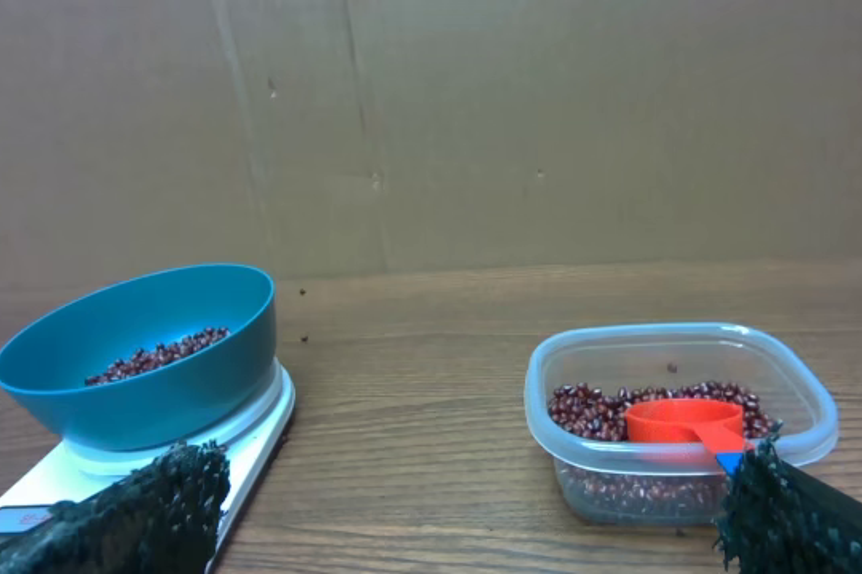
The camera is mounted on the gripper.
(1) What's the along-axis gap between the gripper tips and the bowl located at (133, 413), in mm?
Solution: 163 millimeters.
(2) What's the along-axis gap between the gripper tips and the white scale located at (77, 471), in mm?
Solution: 178 millimeters.
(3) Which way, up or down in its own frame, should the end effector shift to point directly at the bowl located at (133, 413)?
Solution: Down.
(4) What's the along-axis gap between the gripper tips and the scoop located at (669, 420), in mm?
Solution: 163 millimeters.
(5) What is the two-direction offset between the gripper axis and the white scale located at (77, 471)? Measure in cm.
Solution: Left 26.4 centimeters / down 17.7 centimeters.
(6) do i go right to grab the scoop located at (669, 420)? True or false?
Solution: True.
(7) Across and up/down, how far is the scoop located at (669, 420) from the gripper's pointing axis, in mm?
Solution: Right 105 millimeters / down 120 millimeters.
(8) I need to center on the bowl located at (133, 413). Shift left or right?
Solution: Left.
